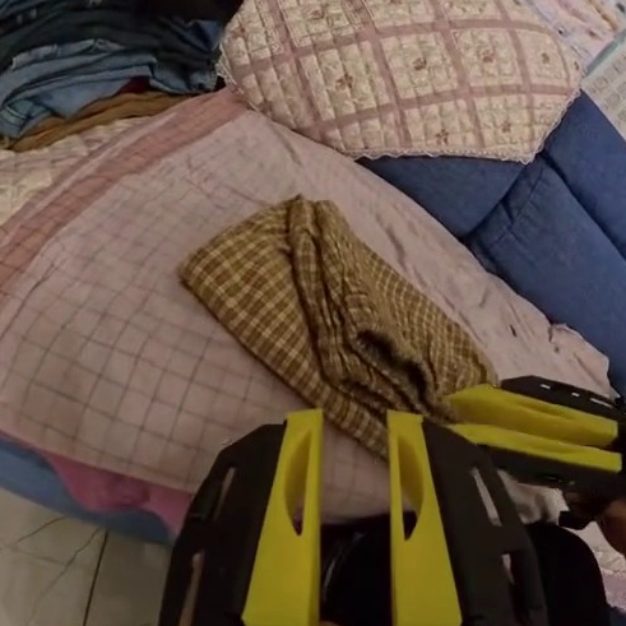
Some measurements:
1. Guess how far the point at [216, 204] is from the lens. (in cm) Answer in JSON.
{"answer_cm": 55.6}
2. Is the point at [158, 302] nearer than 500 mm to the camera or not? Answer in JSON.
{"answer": true}
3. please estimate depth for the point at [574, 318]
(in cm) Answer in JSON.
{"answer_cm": 122.9}
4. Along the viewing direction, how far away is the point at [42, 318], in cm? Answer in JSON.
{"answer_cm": 29.9}
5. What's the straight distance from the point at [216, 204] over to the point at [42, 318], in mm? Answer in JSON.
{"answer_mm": 322}
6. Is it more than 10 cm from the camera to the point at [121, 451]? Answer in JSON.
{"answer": true}
